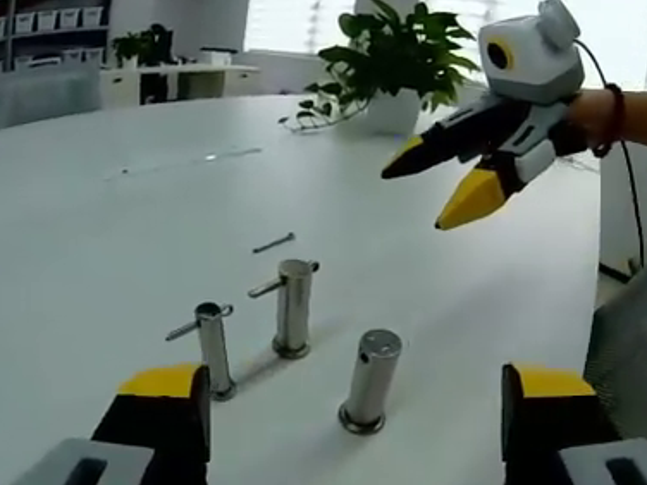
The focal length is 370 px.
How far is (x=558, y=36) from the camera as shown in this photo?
0.185 metres

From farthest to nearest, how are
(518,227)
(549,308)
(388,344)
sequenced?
(518,227)
(549,308)
(388,344)

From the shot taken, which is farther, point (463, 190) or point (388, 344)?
point (463, 190)

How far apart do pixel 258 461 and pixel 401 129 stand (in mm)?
879

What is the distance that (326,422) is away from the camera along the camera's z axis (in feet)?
0.620

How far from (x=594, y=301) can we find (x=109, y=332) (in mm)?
447

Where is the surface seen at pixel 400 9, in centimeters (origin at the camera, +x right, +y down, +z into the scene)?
(57.6, -181.4, 236.8)

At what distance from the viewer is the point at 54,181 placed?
1.380 feet

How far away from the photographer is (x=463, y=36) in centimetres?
73.0

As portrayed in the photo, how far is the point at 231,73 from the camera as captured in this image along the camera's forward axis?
116.54 inches

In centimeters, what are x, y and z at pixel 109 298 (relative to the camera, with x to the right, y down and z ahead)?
(-16.9, 4.7, 24.9)

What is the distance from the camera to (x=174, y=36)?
452.2 cm

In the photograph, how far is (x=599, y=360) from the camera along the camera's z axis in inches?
9.23

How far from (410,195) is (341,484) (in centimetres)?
43.2

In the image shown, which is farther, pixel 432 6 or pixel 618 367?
pixel 432 6

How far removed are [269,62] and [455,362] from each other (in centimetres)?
400.9

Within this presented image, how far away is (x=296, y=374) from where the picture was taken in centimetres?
21.9

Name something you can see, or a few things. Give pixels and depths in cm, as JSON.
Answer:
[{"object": "bare upright pin", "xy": [370, 379], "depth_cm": 16.2}]
